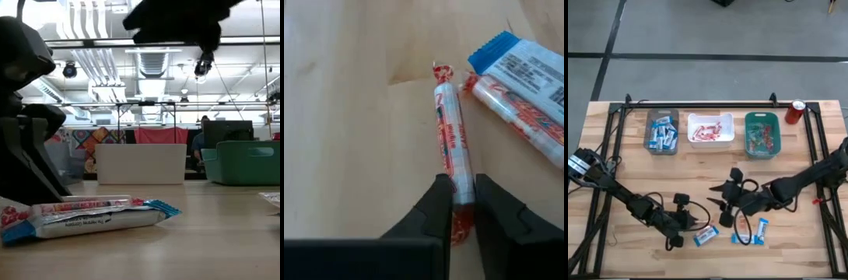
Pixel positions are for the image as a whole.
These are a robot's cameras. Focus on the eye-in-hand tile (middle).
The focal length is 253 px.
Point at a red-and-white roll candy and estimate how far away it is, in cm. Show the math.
Position in the image: (449, 133)
Edge pixels: (441, 155), (467, 152)
Apparent span = sqrt((467 - 441)^2 + (155 - 152)^2) = 26 px
Real span ≈ 1.1 cm
Depth = focal length * real span / apparent span = 253 * 1.1 / 26 = 10.7 cm
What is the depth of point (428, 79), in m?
0.144
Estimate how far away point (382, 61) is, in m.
0.157
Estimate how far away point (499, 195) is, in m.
0.084
